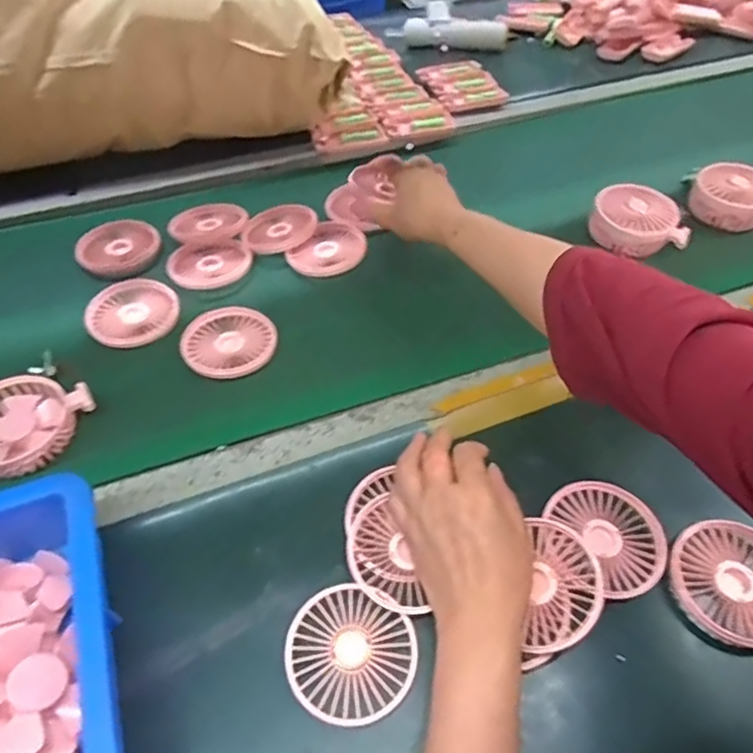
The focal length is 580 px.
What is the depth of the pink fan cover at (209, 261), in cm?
65.1
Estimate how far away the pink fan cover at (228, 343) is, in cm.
57.5
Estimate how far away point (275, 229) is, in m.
0.677
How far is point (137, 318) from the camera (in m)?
0.598
